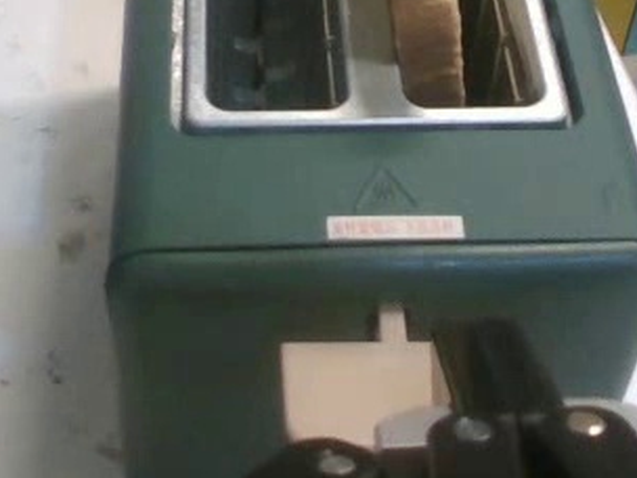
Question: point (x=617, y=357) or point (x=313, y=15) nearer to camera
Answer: point (x=617, y=357)

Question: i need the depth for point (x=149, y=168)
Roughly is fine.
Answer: 287 mm

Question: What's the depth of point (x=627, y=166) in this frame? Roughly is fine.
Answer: 298 mm

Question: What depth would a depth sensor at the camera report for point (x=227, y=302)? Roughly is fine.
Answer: 278 mm

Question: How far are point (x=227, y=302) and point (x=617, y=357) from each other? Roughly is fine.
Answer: 97 mm

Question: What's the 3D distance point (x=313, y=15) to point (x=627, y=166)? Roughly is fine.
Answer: 136 mm

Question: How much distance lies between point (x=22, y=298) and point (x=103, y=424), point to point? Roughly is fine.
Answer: 60 mm

